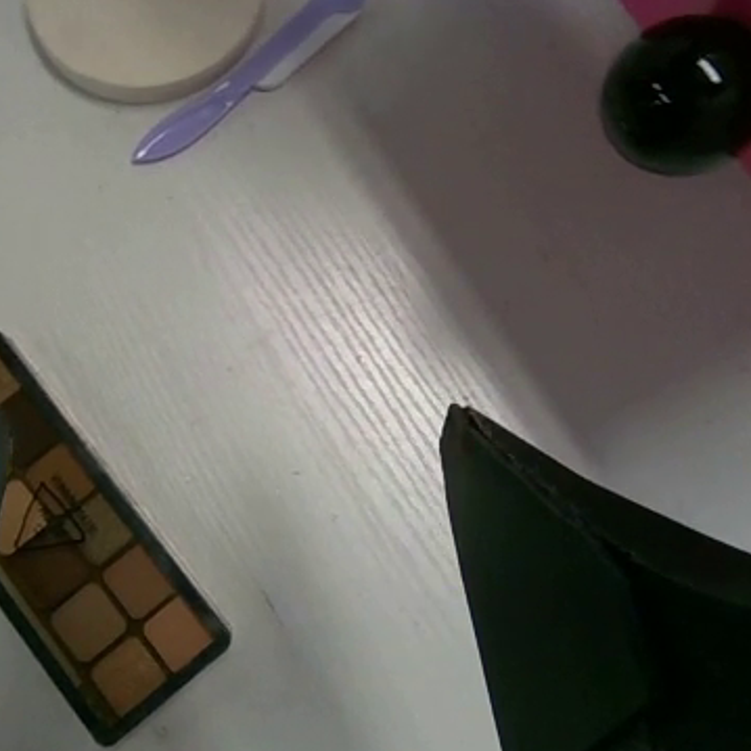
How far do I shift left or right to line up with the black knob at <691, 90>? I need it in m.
right 0.090
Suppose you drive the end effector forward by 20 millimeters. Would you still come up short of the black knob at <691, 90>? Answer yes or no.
Yes.
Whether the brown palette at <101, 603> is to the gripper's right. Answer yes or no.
No.
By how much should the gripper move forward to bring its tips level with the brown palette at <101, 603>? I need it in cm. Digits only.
1.6
